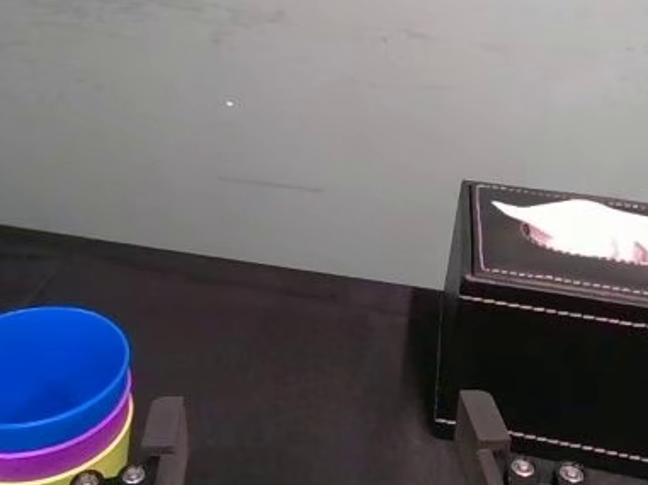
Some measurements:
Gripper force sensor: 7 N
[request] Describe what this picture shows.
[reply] A gripper's two dark fingers reach over a black surface with a stack of blue, purple and yellow-green cups on the left and a black stitched tissue box on the right, in front of a plain grey area.
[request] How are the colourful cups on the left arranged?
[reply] Stacked inside one another
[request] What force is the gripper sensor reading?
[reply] The gripper force sensor reads 7 N.
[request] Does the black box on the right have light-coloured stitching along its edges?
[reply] Yes, it does
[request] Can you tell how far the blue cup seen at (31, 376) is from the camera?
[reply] The blue cup seen at (31, 376) sits about 24.7 centimetres away.
